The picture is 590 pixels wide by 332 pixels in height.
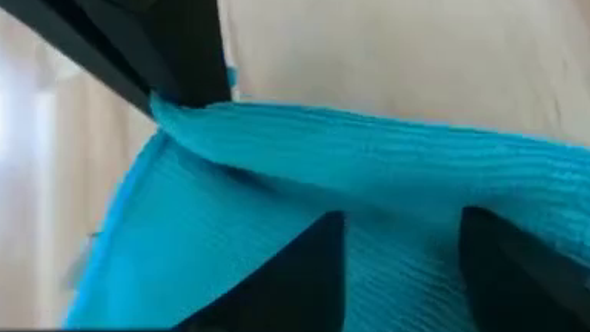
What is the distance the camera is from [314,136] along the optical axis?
110mm

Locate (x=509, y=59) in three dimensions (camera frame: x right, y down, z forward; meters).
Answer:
(0.051, -0.026, 0.113)

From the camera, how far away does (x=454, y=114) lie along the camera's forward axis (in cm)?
11.7

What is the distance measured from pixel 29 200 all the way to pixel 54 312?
42 mm

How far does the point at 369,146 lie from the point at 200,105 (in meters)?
0.039

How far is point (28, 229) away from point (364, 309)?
0.427 ft

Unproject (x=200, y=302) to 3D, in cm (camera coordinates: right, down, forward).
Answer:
(-2.3, 3.4, 13.0)

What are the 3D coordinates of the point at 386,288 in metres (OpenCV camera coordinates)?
(0.021, 0.028, 0.114)

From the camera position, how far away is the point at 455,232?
4.28 inches

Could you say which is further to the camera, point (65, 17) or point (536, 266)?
point (65, 17)

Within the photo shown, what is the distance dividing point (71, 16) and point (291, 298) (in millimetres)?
66

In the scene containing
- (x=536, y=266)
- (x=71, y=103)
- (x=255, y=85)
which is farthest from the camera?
(x=71, y=103)

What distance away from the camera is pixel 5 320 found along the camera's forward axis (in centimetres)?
18.2

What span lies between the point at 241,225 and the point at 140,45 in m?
0.052

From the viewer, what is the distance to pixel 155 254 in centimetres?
13.7

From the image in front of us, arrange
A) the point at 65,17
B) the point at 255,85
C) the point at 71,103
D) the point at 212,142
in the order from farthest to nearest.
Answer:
the point at 71,103 > the point at 255,85 > the point at 212,142 > the point at 65,17

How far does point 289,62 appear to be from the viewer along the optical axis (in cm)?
14.6

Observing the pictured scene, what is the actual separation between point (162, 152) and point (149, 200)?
0.043ft

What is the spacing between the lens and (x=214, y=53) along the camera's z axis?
11.1cm

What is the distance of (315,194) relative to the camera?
12.0 cm

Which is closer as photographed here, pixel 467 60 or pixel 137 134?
pixel 467 60

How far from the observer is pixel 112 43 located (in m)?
0.101

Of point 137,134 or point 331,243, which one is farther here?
point 137,134
